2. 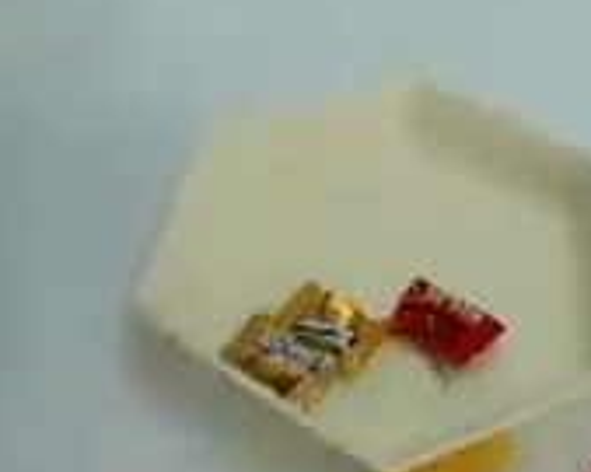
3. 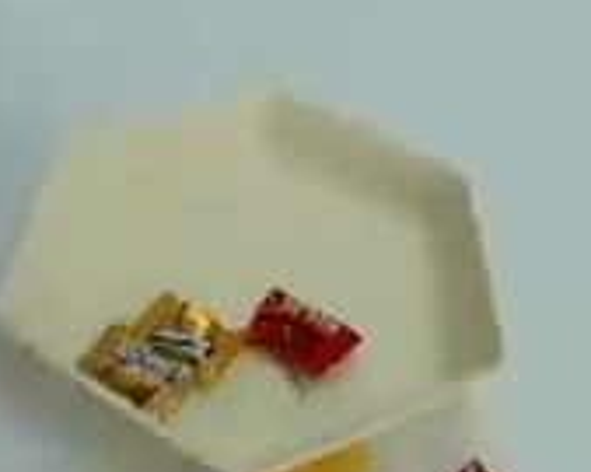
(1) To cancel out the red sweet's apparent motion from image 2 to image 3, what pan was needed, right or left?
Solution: left
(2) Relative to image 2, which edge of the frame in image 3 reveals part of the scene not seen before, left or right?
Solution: right
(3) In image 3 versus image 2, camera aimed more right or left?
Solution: right
